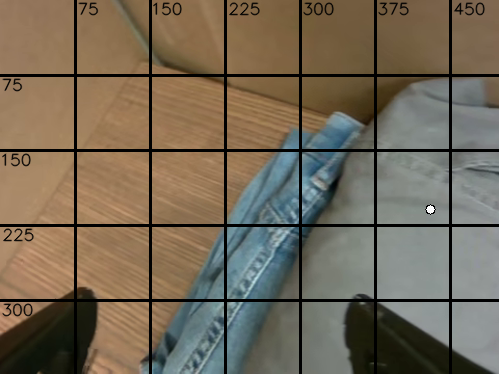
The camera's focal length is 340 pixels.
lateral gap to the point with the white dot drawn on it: Right: 12.2 cm.
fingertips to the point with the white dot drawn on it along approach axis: 10.0 cm.
